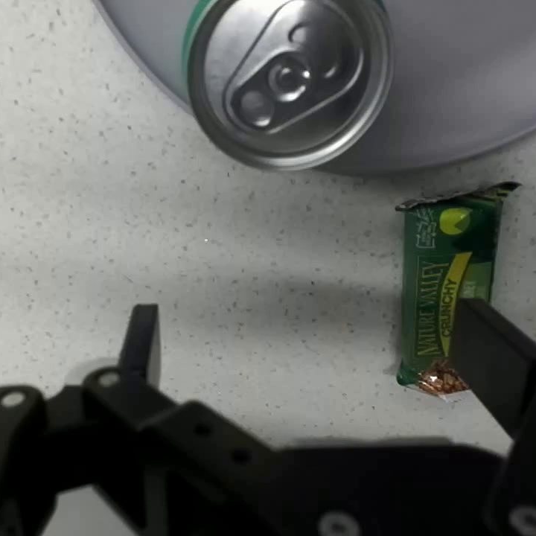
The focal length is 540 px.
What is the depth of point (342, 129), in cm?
14.6
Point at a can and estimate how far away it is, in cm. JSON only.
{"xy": [286, 58], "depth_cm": 13.8}
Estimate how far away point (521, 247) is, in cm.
28.7
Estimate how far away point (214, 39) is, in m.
0.138
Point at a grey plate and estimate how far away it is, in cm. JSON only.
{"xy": [505, 60], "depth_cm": 23.4}
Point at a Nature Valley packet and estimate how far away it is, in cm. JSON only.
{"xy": [452, 222], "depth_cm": 25.7}
